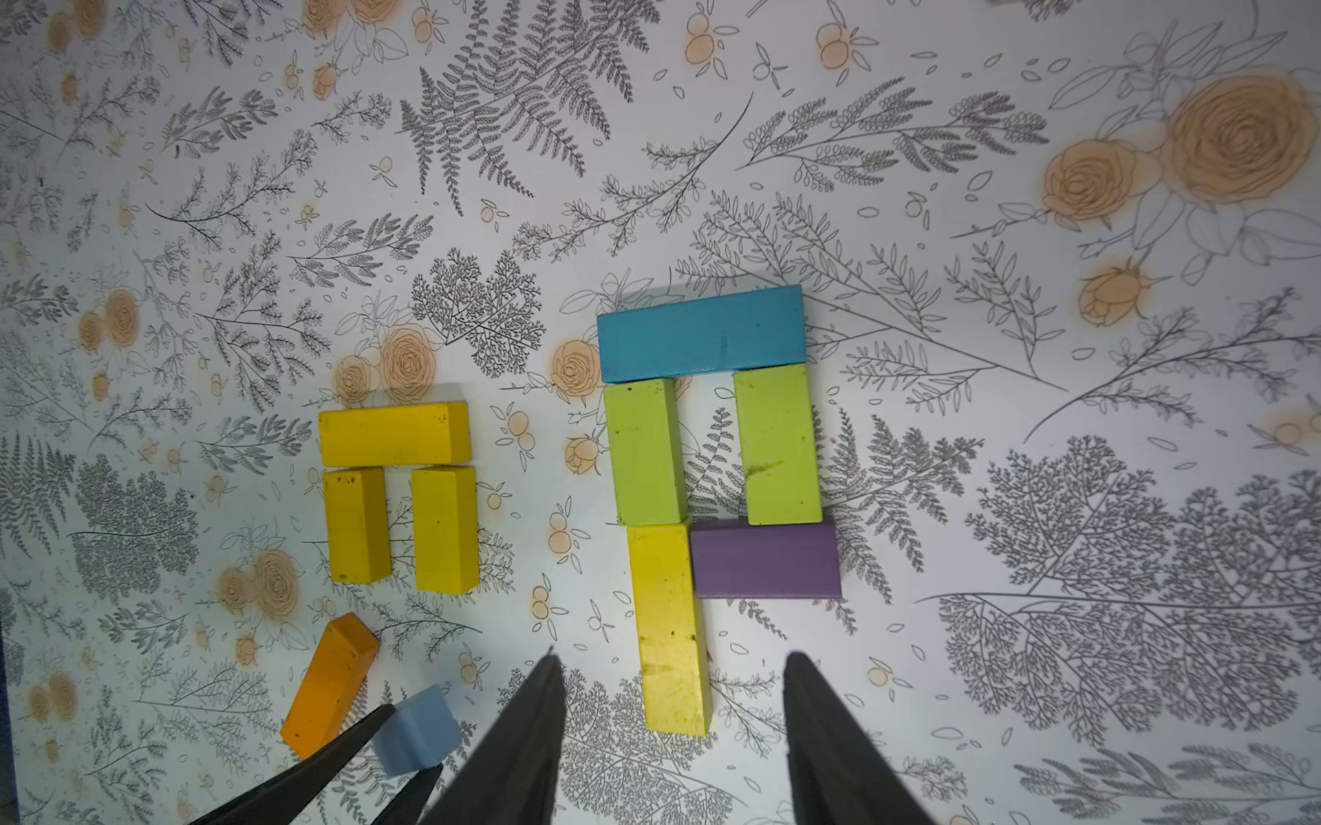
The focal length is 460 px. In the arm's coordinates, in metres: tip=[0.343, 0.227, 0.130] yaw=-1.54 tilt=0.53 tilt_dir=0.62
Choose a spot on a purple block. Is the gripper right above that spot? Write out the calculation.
Purple block: at (764, 558)
Going straight down, the gripper lands at: (744, 539)
Error right in the picture ≈ 0.008 m
Error up in the picture ≈ -0.007 m
Picture right, in the arm's axes = (cos(yaw), sin(yaw)) = (cos(-1.54), sin(-1.54)) = (0.031, -1.000)
Picture up, in the arm's axes = (-sin(yaw), cos(yaw)) = (1.000, 0.031)
Move = error right × picture right + error up × picture up = 0.008 × (0.031, -1.000) + (-0.007) × (1.000, 0.031) = (-0.007, -0.008) m
New position = tip + move = (0.343, 0.227) + (-0.007, -0.008) = (0.336, 0.219) m
Distance to move = √((-0.007)² + (-0.008)²) = 0.011 m
Lined up (within 0.02 m)? 0.011 < 0.02, so yes
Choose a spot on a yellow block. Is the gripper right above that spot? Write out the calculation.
Yellow block: at (672, 628)
Going straight down, the gripper lands at: (744, 539)
Error right in the picture ≈ -0.031 m
Error up in the picture ≈ -0.041 m
Picture right, in the arm's axes = (cos(yaw), sin(yaw)) = (cos(-1.54), sin(-1.54)) = (0.031, -1.000)
Picture up, in the arm's axes = (-sin(yaw), cos(yaw)) = (1.000, 0.031)
Move = error right × picture right + error up × picture up = -0.031 × (0.031, -1.000) + (-0.041) × (1.000, 0.031) = (-0.042, 0.030) m
New position = tip + move = (0.343, 0.227) + (-0.042, 0.030) = (0.301, 0.257) m
Distance to move = √((-0.042)² + 0.030²) = 0.052 m
Lined up (within 0.02 m)? 0.052 ≥ 0.02, so no
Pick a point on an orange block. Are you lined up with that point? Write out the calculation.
Orange block: at (331, 683)
Going straight down, the gripper lands at: (744, 539)
Error right in the picture ≈ -0.239 m
Error up in the picture ≈ -0.103 m
Picture right, in the arm's axes = (cos(yaw), sin(yaw)) = (cos(-1.54), sin(-1.54)) = (0.031, -1.000)
Picture up, in the arm's axes = (-sin(yaw), cos(yaw)) = (1.000, 0.031)
Move = error right × picture right + error up × picture up = -0.239 × (0.031, -1.000) + (-0.103) × (1.000, 0.031) = (-0.110, 0.236) m
New position = tip + move = (0.343, 0.227) + (-0.110, 0.236) = (0.233, 0.463) m
Distance to move = √((-0.110)² + 0.236²) = 0.260 m
Lined up (within 0.02 m)? 0.260 ≥ 0.02, so no
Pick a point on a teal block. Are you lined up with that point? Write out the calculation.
Teal block: at (700, 333)
Going straight down, the gripper lands at: (744, 539)
Error right in the picture ≈ -0.020 m
Error up in the picture ≈ 0.080 m
Picture right, in the arm's axes = (cos(yaw), sin(yaw)) = (cos(-1.54), sin(-1.54)) = (0.031, -1.000)
Picture up, in the arm's axes = (-sin(yaw), cos(yaw)) = (1.000, 0.031)
Move = error right × picture right + error up × picture up = -0.020 × (0.031, -1.000) + 0.080 × (1.000, 0.031) = (0.079, 0.022) m
New position = tip + move = (0.343, 0.227) + (0.079, 0.022) = (0.422, 0.249) m
Distance to move = √(0.079² + 0.022²) = 0.082 m
Lined up (within 0.02 m)? 0.082 ≥ 0.02, so no
